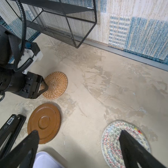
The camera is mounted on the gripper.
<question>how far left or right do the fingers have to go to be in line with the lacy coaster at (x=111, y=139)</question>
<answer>Right by 8.2 centimeters</answer>
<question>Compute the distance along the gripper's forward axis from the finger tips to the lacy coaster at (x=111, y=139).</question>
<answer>8.6 centimeters</answer>
